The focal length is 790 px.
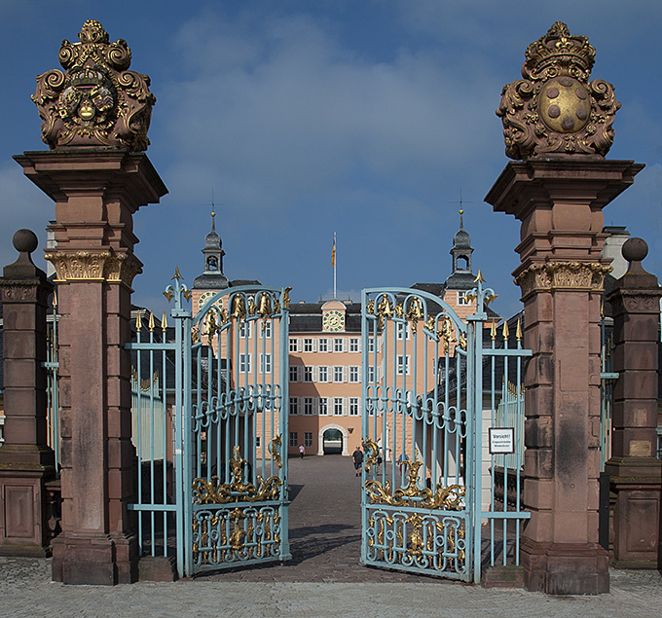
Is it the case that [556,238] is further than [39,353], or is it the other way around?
[39,353]

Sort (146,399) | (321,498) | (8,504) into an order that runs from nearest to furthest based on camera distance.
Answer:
(8,504) → (146,399) → (321,498)

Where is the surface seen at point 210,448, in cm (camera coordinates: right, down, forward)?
(-130, 151, 857)

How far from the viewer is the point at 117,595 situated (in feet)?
24.5

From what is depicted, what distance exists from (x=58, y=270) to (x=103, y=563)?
299 centimetres

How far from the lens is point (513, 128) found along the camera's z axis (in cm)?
816

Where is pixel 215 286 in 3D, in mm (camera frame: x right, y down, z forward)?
(-7490, -1454, 51375)

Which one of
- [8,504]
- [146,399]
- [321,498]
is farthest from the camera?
[321,498]

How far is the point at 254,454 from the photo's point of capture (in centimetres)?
846

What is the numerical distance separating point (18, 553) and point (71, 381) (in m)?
2.96

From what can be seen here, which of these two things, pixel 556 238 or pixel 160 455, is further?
pixel 160 455

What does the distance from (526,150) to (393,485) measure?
375 cm

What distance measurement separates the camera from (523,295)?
8.46m

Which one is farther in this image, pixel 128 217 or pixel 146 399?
pixel 146 399

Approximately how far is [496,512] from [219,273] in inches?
1816

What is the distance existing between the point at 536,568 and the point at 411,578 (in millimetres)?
1332

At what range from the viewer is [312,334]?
57.8 meters

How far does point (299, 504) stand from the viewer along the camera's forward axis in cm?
1842

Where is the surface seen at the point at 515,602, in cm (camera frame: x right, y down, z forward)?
(172, 274, 737)

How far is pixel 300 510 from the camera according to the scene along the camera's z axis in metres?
16.9

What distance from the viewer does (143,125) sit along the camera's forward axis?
27.6 ft

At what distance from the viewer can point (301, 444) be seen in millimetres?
57625

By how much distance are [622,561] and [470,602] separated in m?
2.63
